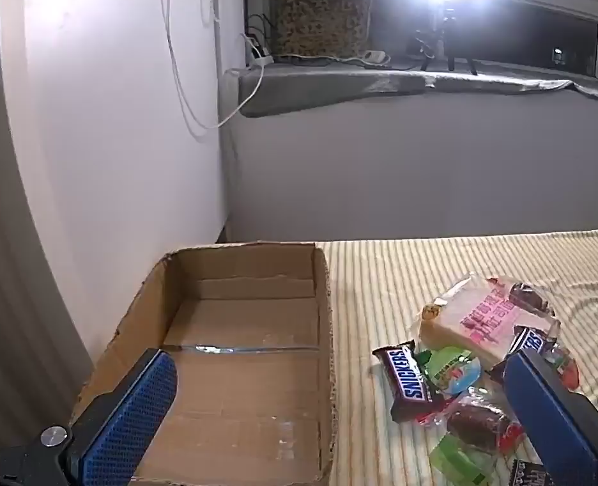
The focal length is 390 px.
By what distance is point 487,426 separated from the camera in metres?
0.223

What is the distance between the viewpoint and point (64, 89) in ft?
0.974

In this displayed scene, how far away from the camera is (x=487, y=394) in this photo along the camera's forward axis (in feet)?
0.818

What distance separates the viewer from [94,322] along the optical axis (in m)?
0.349

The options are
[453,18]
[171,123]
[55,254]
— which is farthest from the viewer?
[453,18]

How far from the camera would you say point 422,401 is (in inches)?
10.49

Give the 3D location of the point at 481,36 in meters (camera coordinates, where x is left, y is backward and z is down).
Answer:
(-0.748, -1.365, -0.876)

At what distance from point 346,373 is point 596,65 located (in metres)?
1.965

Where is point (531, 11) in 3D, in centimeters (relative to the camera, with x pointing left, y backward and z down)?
(-99.2, -128.1, -102.7)

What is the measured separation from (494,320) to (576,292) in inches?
6.67

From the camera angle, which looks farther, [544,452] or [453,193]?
[453,193]

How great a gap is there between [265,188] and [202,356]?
2.095 feet

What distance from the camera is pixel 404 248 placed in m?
0.495

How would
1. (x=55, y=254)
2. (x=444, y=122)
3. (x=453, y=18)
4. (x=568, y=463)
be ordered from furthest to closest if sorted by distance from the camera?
(x=453, y=18), (x=444, y=122), (x=55, y=254), (x=568, y=463)

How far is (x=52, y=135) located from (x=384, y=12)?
143.5 centimetres

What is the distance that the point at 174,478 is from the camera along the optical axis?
0.773ft

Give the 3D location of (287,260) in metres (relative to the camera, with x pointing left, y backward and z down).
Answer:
(0.012, -0.402, 0.018)

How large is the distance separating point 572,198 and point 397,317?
0.858 m

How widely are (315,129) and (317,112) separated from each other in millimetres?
39

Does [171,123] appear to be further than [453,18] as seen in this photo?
No

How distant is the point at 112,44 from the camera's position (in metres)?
0.372

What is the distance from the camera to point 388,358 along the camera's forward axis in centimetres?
31.1

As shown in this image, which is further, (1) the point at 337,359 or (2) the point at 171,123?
(2) the point at 171,123
